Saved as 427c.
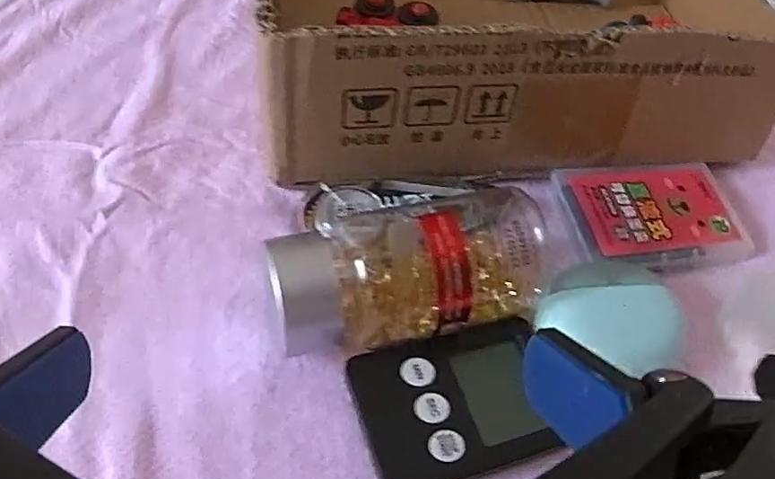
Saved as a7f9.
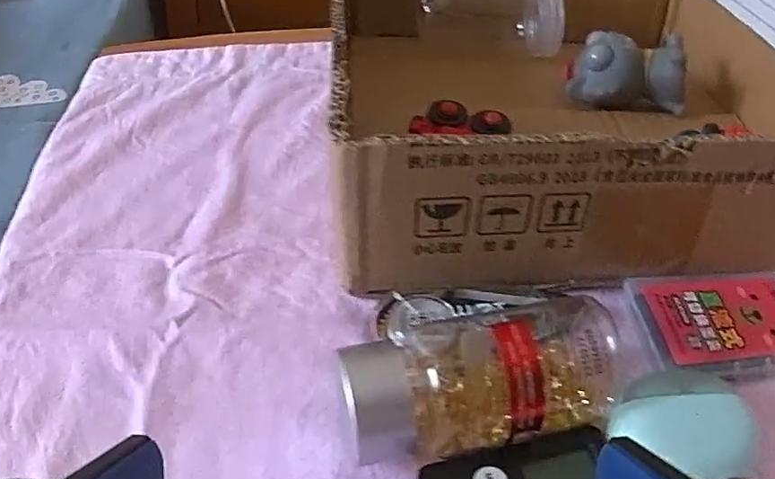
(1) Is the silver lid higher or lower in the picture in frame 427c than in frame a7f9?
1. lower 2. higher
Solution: 2.
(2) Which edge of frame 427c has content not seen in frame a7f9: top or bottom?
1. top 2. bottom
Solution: 2.
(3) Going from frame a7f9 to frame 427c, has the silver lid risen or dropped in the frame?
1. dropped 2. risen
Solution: 2.
